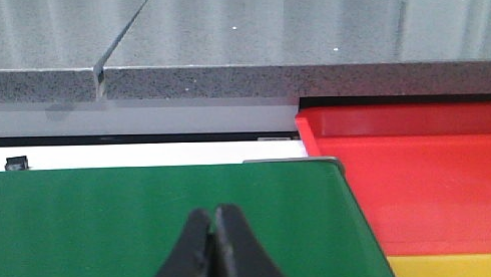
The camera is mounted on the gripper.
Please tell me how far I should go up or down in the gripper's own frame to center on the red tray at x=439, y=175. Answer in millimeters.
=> Shift 160 mm down.
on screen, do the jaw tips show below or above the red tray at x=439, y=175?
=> The jaw tips appear below the red tray at x=439, y=175 in the photo.
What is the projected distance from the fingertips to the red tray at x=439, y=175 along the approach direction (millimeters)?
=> Looks like 341 mm.
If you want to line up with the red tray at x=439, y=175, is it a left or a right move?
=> I'm going with right.
